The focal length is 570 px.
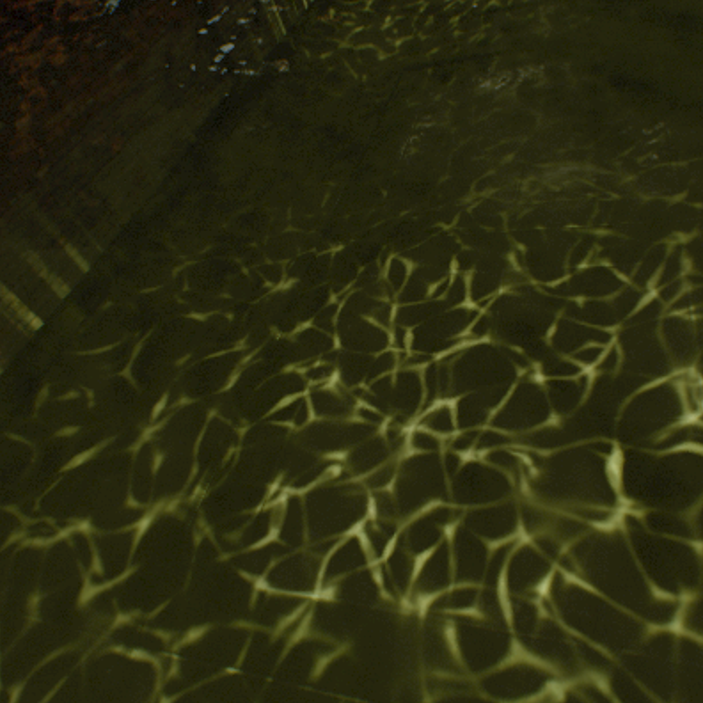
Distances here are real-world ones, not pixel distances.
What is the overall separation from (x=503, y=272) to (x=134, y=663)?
508 centimetres

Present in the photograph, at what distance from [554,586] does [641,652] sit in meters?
0.68

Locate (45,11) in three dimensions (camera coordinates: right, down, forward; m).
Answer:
(-3.48, -3.91, 6.68)

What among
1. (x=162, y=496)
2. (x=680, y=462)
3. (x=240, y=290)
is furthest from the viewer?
(x=240, y=290)

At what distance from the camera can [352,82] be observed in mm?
10549

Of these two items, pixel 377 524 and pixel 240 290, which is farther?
pixel 240 290

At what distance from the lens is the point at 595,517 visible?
14.4 ft

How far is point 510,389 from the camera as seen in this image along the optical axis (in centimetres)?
543

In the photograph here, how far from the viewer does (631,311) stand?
5513 millimetres

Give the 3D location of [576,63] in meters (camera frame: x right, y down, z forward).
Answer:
(3.74, -4.79, 8.96)

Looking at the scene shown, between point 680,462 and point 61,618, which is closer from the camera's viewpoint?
point 680,462

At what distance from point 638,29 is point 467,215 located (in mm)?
5115

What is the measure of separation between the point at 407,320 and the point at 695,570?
12.1ft

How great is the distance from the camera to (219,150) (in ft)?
29.8

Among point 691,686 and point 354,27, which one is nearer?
point 691,686

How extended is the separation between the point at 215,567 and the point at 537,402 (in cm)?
322

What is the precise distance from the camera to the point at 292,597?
471 centimetres

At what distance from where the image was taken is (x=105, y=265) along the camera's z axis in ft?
23.9

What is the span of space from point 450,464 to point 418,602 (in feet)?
4.05

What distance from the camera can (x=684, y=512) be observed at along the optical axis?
4.12 metres

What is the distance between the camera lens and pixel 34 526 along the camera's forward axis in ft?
18.2

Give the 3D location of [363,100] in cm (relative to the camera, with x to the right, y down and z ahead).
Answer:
(24, -452, 1004)

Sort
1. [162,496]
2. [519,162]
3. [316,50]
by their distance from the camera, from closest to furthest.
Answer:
[162,496] → [519,162] → [316,50]
